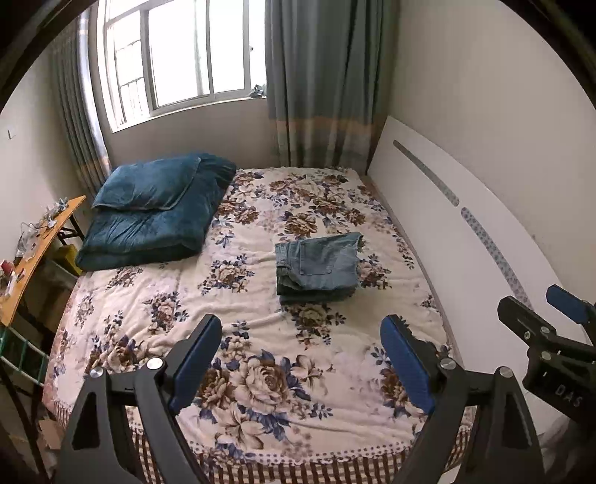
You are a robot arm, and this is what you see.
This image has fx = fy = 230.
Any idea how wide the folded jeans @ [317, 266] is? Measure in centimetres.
Roughly 27.4 centimetres
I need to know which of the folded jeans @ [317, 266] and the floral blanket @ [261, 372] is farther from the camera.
The folded jeans
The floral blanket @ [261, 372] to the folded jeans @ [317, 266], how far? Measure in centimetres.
Roughly 41.3 centimetres
